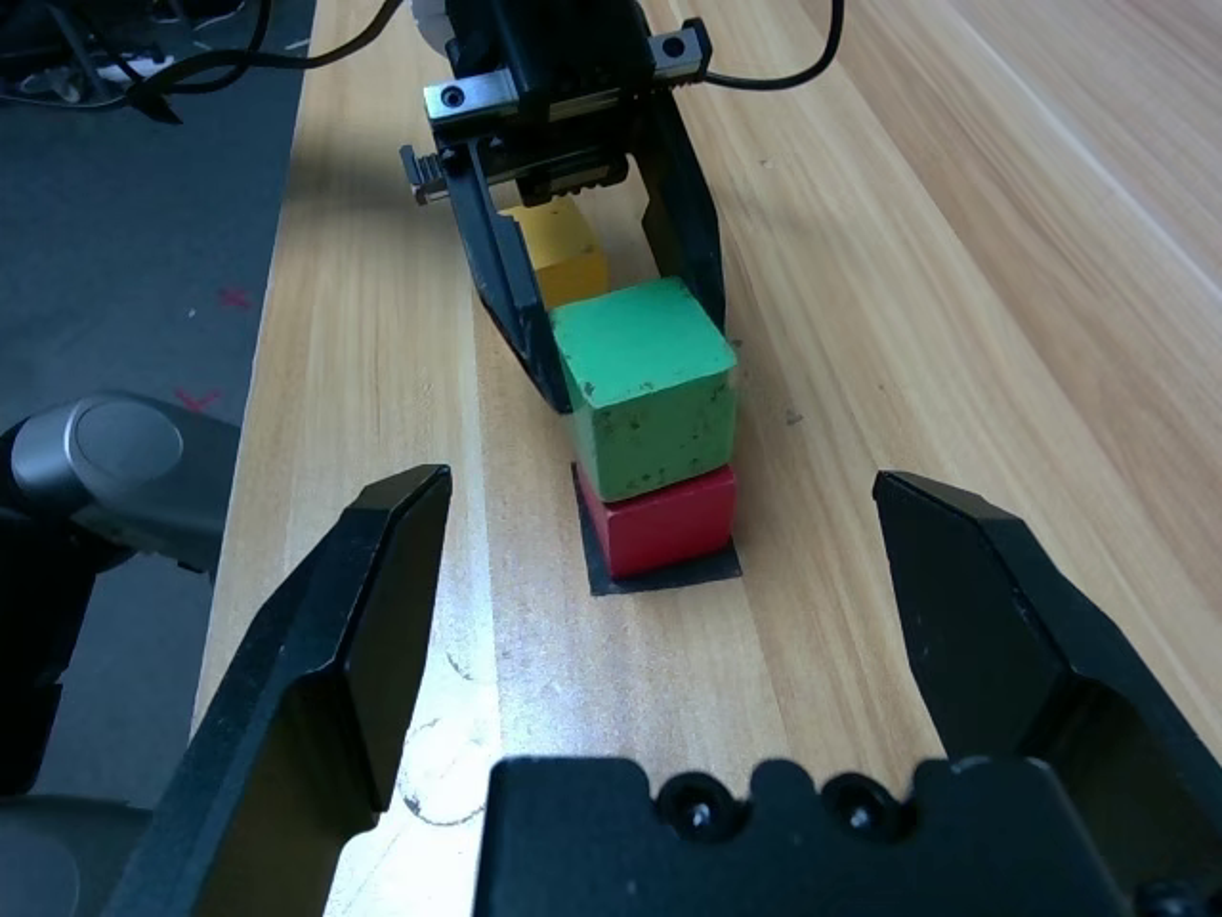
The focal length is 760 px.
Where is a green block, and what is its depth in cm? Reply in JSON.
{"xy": [642, 383], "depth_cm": 18.8}
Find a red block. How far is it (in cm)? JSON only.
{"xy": [657, 520], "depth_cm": 22.2}
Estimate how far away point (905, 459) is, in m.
0.264
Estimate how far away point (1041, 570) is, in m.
0.092
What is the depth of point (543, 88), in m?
0.201
